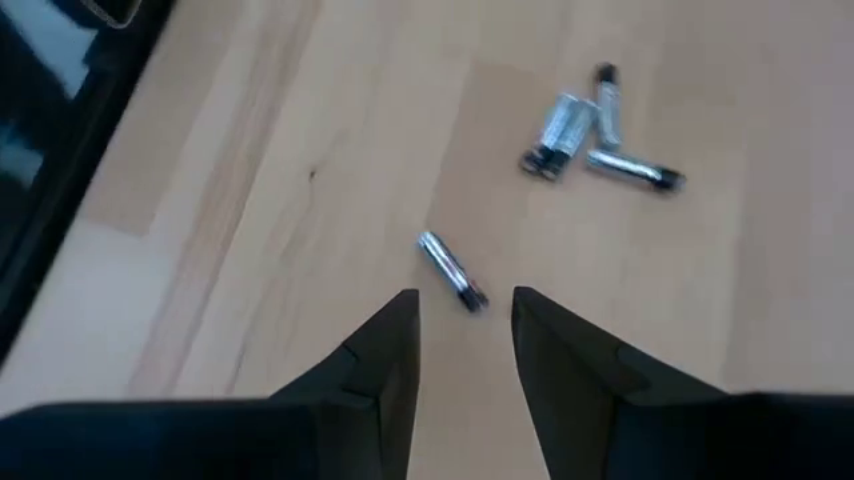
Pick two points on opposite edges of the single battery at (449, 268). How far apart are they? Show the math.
Physical span ≈ 4.4 cm
Endpoints: (422, 232), (481, 309)
Span in pixels = √((481 - 422)² + (309 - 232)²) = 97 px
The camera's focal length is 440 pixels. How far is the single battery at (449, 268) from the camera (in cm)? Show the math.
Distance from the camera = focal length · physical span / span in pixels = 440 · 4.4 / 97 = 20.0 cm
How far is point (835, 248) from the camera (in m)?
0.190
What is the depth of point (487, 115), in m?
0.220
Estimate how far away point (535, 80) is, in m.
0.223
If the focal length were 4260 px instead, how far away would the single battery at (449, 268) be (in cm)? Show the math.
Distance from the camera = focal length · physical span / span in pixels = 4260 · 4.4 / 97 = 193.2 cm
